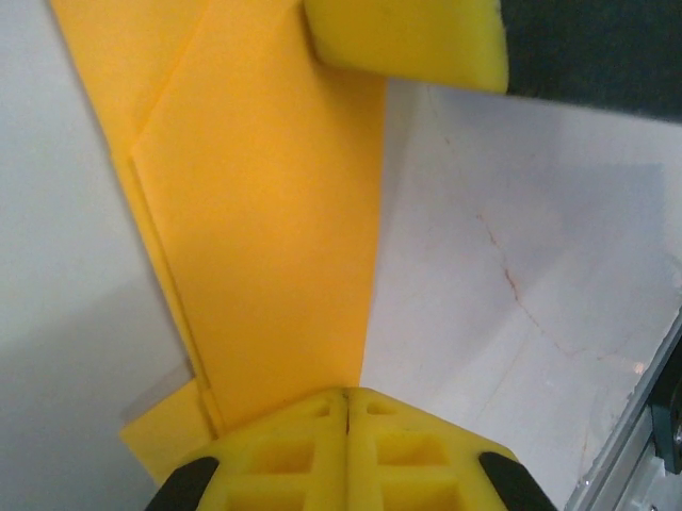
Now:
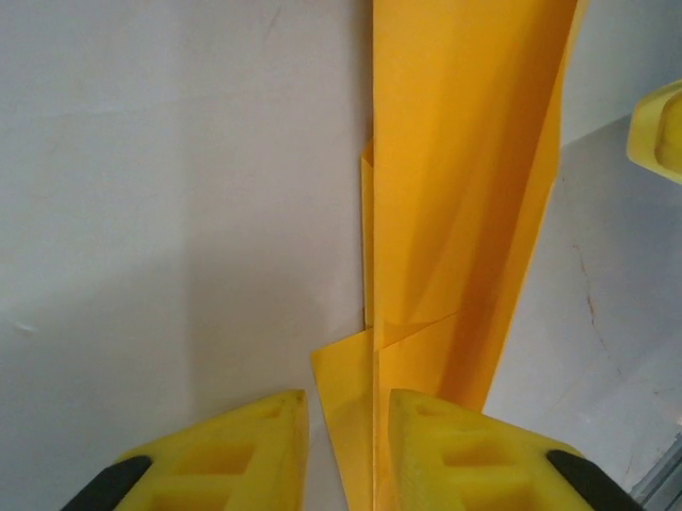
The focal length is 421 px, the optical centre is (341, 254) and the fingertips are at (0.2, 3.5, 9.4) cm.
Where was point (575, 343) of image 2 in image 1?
[502, 324]
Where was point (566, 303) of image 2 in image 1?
[481, 283]
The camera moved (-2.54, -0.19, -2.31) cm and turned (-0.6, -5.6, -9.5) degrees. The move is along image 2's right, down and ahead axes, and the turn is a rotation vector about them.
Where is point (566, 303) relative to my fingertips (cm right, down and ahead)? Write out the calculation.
Match in image 1: (481, 283)
Lens distortion: small
With the camera's turn undone = (481, 283) rotated by (0.6, 5.6, 9.5) degrees = (521, 307)
Parallax in x = 521 - 566 = -45 px
Pixels from centre = 521 - 341 = 180 px
Depth = (focal length * move right - pixels from centre * move ahead) / parallax = (421 * (-2.54) - 180 * (-2.31)) / (-45) = (-1069.34 - (-415.8)) / (-45) = -653.54 / (-45) = 14.5 cm
Right of the camera = (x - centre x) * depth / focal length = (566 - 341) * 14.5 / 421 = 7.7 cm
Down from the camera = (y - centre y) * depth / focal length = (303 - 254) * 14.5 / 421 = 1.7 cm
Offset = (right, down, depth) - fingertips = (7.7, 1.7, 14.5) - (0.2, 3.5, 9.4) = (7.5, -1.8, 5.1) cm
Between the fingers? no
